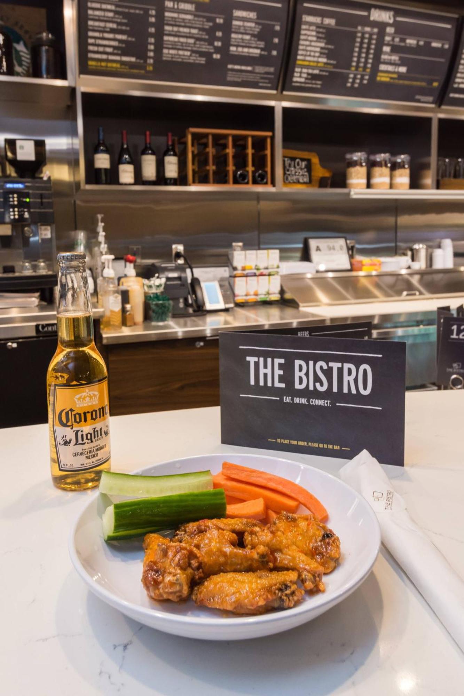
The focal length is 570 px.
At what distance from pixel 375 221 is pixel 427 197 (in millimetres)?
398

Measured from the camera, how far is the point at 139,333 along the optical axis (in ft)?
8.61

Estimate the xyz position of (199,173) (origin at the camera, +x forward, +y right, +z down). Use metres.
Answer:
(3.20, -0.19, -0.99)

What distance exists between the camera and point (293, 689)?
20.6 inches

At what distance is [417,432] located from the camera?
1213 millimetres

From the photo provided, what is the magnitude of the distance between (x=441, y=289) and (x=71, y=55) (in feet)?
8.61

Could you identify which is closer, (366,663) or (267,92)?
(366,663)

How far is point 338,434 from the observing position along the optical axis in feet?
3.49

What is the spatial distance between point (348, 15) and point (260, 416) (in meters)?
3.06

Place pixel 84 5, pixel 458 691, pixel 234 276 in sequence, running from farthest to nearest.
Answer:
pixel 234 276
pixel 84 5
pixel 458 691

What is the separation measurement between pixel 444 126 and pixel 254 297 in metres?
1.93

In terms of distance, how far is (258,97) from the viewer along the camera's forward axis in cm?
324

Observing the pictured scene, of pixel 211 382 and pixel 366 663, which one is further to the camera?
pixel 211 382

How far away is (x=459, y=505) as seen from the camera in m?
0.88

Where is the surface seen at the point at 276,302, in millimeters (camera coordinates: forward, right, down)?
(3467, 271, -276)

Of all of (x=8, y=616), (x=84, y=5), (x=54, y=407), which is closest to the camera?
(x=8, y=616)

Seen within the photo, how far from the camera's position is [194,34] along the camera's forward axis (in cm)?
303

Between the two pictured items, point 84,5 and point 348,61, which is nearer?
point 84,5

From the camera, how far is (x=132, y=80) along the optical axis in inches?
115

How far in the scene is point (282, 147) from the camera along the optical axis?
355cm

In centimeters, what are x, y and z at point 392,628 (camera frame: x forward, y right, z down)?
(60, 17, 30)

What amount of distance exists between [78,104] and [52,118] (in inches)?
20.0

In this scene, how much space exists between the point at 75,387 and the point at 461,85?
370 cm
